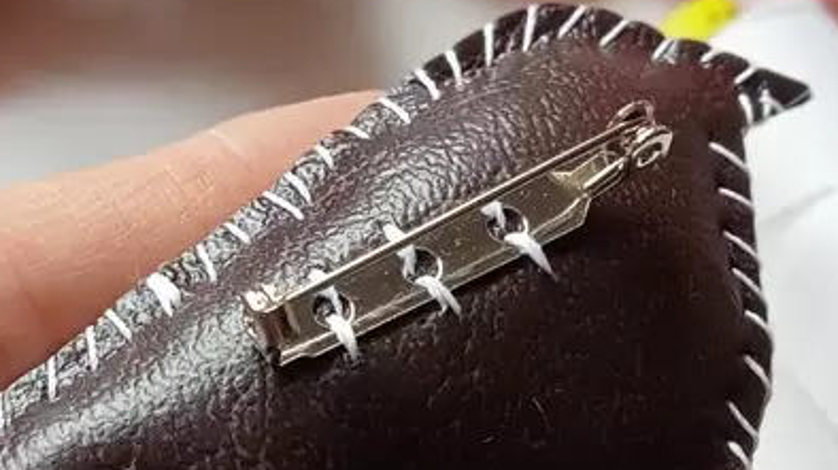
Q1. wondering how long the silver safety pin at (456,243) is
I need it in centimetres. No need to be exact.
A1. Approx. 3cm.

